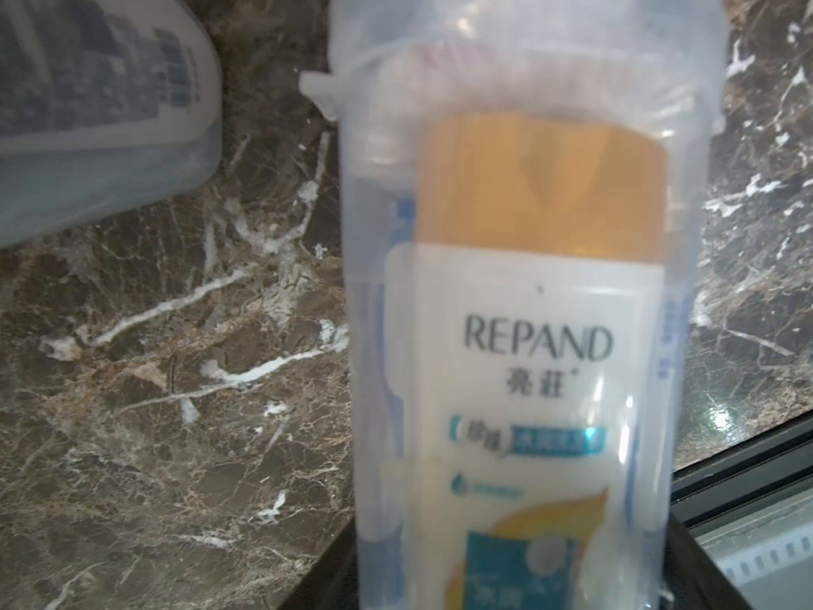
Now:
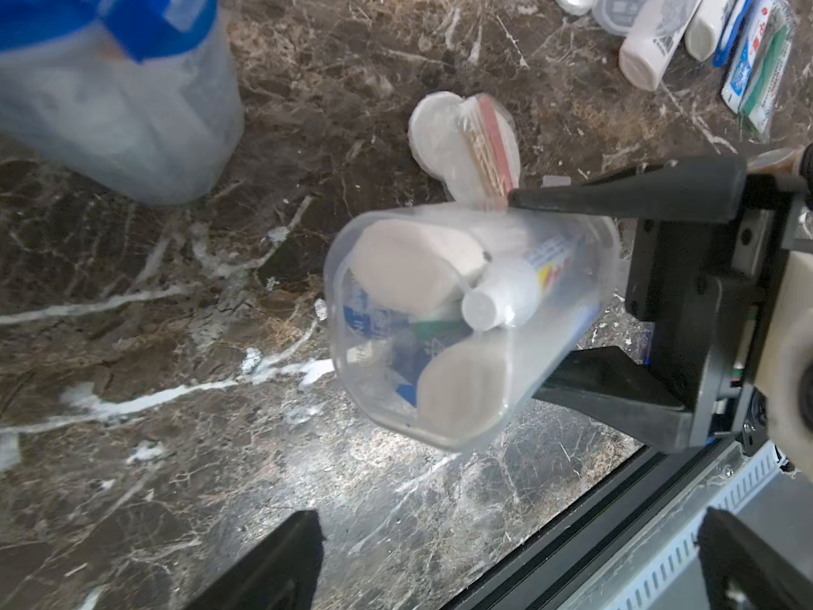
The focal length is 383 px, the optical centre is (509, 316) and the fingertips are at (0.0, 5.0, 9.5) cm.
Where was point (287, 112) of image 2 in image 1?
[261, 10]
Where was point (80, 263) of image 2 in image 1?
[159, 262]
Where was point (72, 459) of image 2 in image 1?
[229, 413]
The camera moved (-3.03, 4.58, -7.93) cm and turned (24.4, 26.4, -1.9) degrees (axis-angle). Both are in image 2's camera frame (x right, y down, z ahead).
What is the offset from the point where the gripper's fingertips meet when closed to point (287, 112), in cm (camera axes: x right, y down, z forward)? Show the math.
Match in image 1: (261, 10)
Lens distortion: small
With the camera's turn undone = (261, 10) rotated by (-24.4, -26.4, 1.9) degrees = (32, 129)
Disparity in x = 32 - 287 = -255 px
Pixels from centre = 32 - 509 = -477 px
Depth = (focal length * move right - pixels from centre * move ahead) / disparity = (383 * (-3.03) - (-477) * (-7.93)) / (-255) = (-1160.49 - 3782.61) / (-255) = -4943.1 / (-255) = 19.4 cm
Right of the camera ~ -11.2 cm
Down from the camera ~ -9.7 cm
Offset = (right, down, depth) - fingertips = (-11.2, -9.7, 19.4) - (0.0, 5.0, 9.5) = (-11.2, -14.7, 9.9) cm
Is that point where the fingertips would close? no
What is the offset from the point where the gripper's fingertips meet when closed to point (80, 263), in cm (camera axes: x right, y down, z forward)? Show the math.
Match in image 1: (159, 262)
Lens distortion: small
With the camera's turn undone = (159, 262) rotated by (-24.4, -26.4, 1.9) degrees = (-503, 434)
Disparity in x = -503 - 80 = -583 px
Pixels from centre = -503 - 509 = -1012 px
Depth = (focal length * move right - pixels from centre * move ahead) / disparity = (383 * (-3.03) - (-1012) * (-7.93)) / (-583) = (-1160.49 - 8025.16) / (-583) = -9185.65 / (-583) = 15.8 cm
Right of the camera = (x - centre x) * depth / focal length = (80 - 509) * 15.8 / 383 = -17.7 cm
Down from the camera = (y - centre y) * depth / focal length = (263 - 316) * 15.8 / 383 = -2.2 cm
Offset = (right, down, depth) - fingertips = (-17.7, -2.2, 15.8) - (0.0, 5.0, 9.5) = (-17.7, -7.2, 6.3) cm
Is that point where the fingertips would close? no
